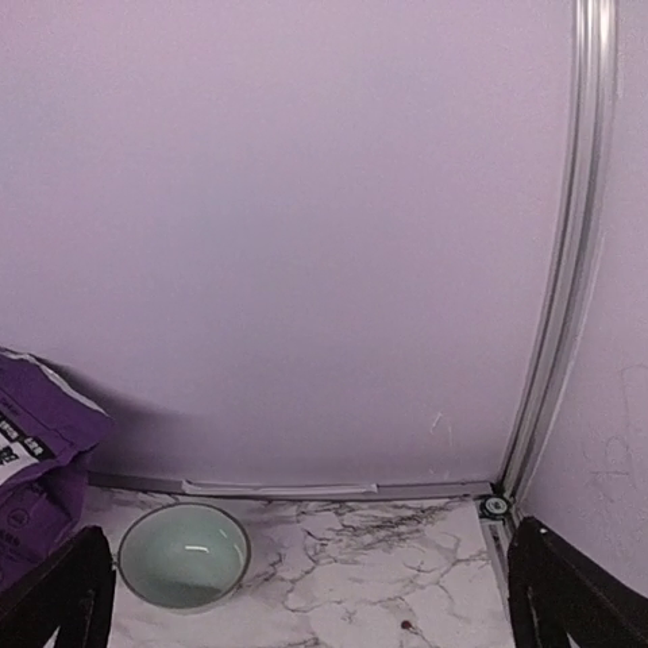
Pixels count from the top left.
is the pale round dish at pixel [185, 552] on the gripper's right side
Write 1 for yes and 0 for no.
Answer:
0
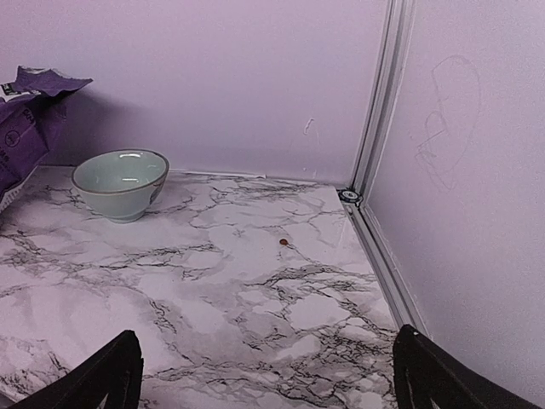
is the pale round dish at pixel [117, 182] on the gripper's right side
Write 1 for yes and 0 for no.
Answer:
0
